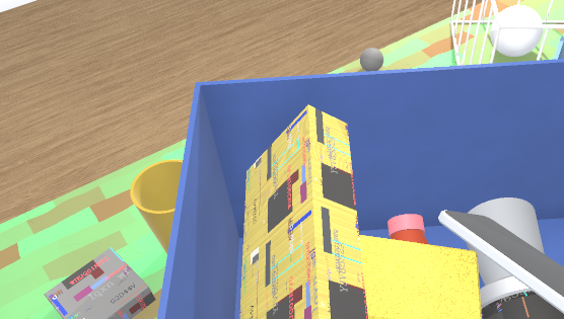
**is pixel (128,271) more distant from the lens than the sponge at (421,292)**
yes

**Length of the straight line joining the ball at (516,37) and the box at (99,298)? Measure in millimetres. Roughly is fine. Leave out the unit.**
638

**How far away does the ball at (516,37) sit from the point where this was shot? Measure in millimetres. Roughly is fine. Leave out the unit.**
763

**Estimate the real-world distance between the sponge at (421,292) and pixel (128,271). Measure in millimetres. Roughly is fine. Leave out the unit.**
327

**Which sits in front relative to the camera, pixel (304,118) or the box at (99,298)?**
pixel (304,118)

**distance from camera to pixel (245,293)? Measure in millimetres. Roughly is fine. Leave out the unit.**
403

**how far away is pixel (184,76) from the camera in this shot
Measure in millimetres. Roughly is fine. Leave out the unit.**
2446

